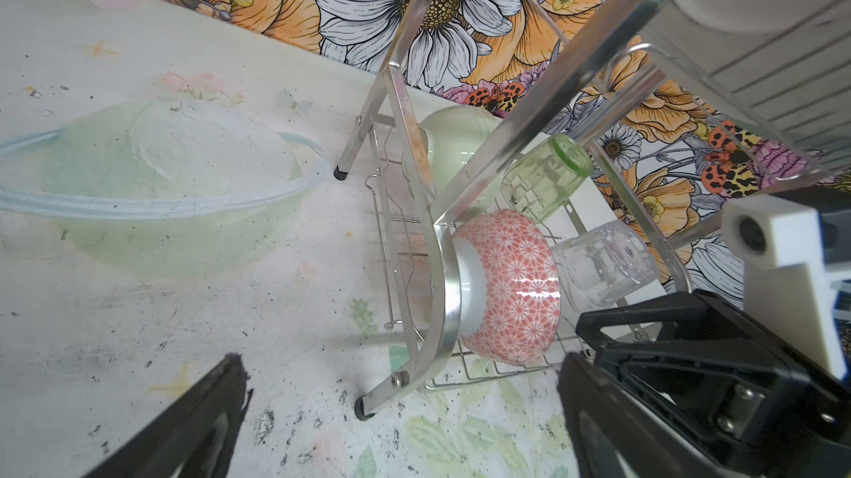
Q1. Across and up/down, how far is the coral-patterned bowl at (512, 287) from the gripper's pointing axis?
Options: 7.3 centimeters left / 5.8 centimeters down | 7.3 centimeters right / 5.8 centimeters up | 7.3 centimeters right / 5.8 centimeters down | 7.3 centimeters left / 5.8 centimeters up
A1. 7.3 centimeters right / 5.8 centimeters down

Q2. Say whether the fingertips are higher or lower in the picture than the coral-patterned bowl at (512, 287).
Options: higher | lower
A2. lower

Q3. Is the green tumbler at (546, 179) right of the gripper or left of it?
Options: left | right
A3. right

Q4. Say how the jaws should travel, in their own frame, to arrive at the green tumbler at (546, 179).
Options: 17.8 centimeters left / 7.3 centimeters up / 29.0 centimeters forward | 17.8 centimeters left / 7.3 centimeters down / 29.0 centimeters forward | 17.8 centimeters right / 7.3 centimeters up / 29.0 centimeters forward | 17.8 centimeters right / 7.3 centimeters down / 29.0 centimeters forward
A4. 17.8 centimeters right / 7.3 centimeters down / 29.0 centimeters forward

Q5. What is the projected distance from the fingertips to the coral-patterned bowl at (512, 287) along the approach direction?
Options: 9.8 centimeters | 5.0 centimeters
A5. 9.8 centimeters

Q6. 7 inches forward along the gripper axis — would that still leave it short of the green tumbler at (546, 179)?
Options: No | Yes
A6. Yes

